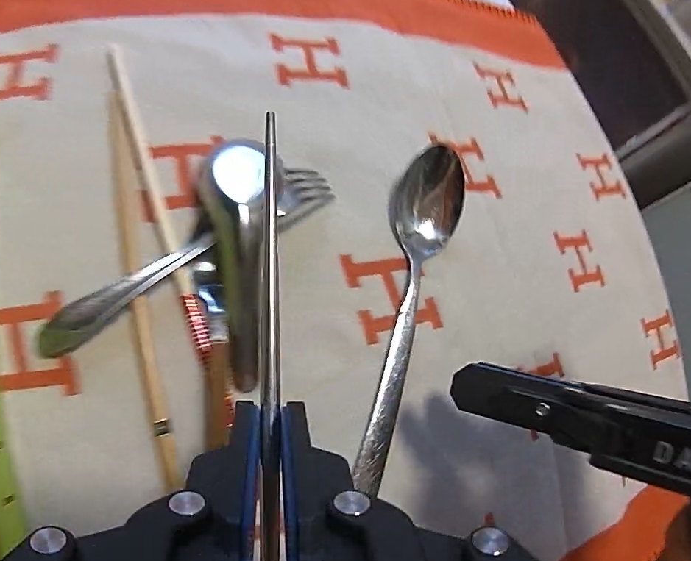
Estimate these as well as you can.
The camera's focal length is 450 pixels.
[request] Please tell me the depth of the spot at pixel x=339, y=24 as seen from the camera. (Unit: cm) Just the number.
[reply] 28.0
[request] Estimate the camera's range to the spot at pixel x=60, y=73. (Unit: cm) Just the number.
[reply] 18.8
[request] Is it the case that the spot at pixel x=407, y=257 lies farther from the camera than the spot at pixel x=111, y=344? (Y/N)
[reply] Y
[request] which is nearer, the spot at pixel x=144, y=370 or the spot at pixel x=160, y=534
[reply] spot at pixel x=160, y=534
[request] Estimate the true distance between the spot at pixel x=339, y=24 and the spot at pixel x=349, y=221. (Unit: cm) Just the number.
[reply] 15.7
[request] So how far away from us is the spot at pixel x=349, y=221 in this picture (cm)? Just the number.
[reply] 22.8
